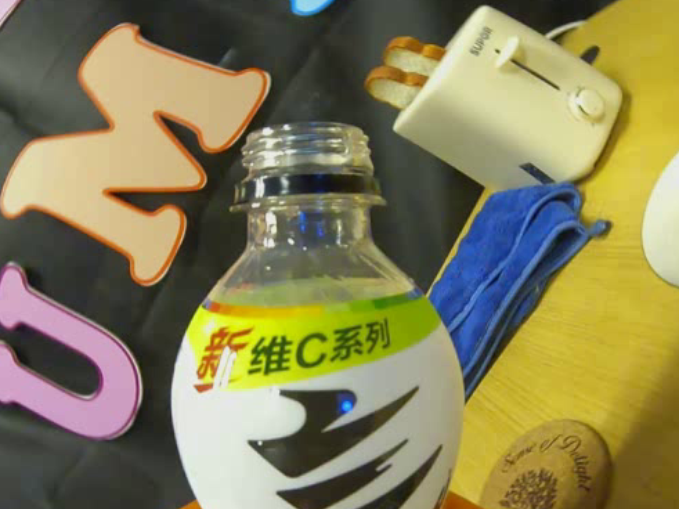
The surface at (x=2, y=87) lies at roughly 0.602 metres from the camera.
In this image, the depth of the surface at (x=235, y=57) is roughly 0.655 metres.
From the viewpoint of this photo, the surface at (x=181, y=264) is 0.674 metres away.
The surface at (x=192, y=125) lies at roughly 0.651 metres from the camera.
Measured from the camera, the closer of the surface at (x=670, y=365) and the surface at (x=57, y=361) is the surface at (x=670, y=365).
